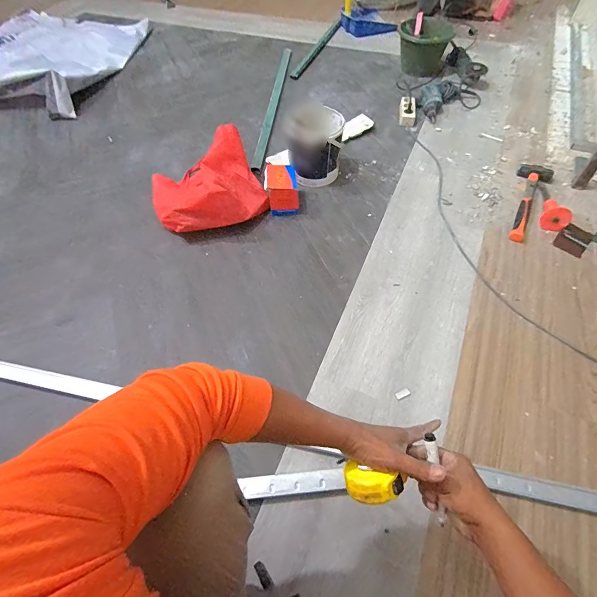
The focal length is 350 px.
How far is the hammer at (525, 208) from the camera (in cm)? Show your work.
Opposite edges: (542, 166), (509, 239)
True span across the line of sight: about 25.7 cm
Span in the image = sqrt((542 - 509)^2 + (239 - 166)^2) = 80 px
Depth = focal length * true span / span in the image = 350 * 25.7 / 80 = 112.4 cm
